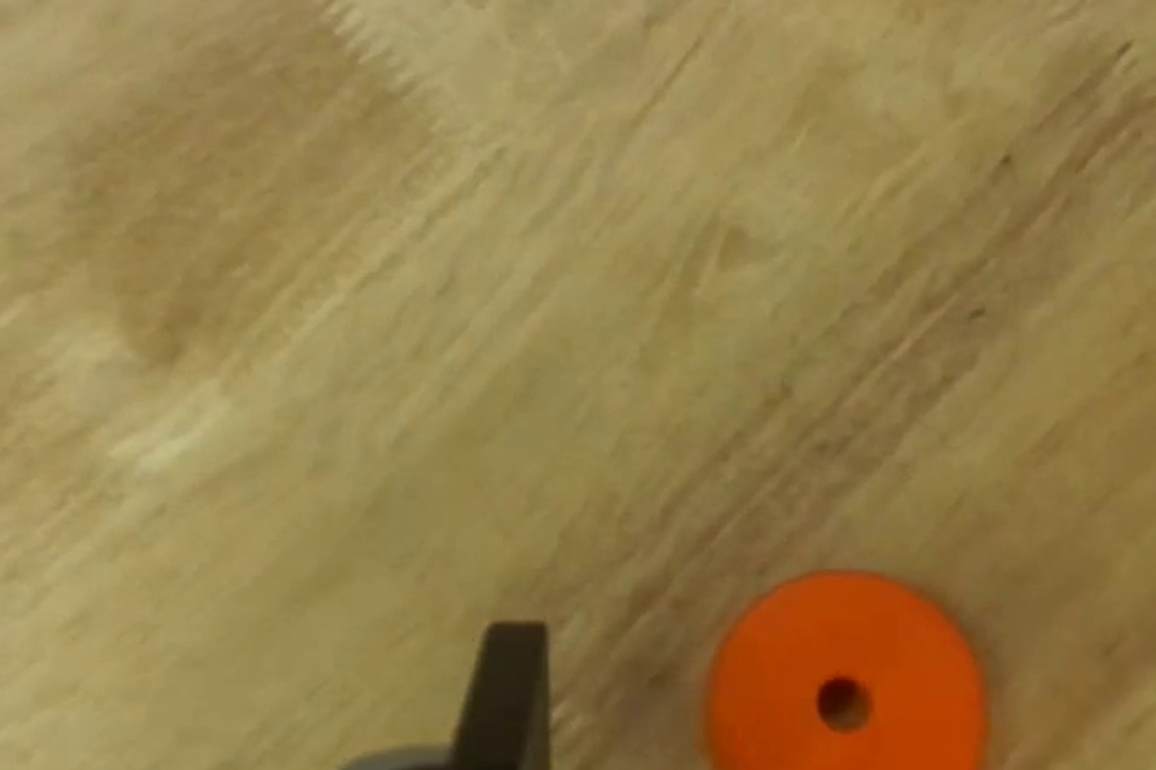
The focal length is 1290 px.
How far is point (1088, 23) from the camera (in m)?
0.20
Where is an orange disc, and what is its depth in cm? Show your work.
Location: (843, 684)
Edge pixels: (707, 714), (985, 714)
Size in the image = 985 - 707 = 278 px
Physical size ≈ 3.7 cm
Distance = focal length * physical size / size in the image = 1290 * 3.7 / 278 = 17.2 cm
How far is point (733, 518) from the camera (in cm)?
18.5
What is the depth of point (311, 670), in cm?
18.2
